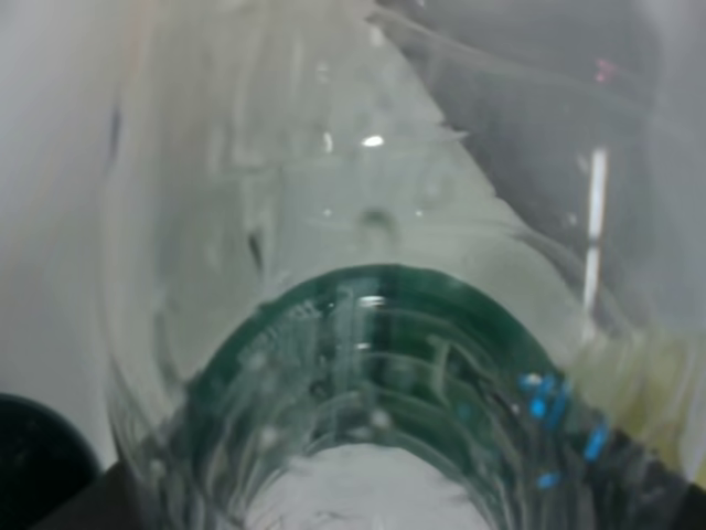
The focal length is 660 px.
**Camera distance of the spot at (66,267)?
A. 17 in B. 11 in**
B

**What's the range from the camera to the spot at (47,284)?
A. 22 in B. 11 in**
B

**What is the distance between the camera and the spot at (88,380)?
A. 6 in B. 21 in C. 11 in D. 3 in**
C

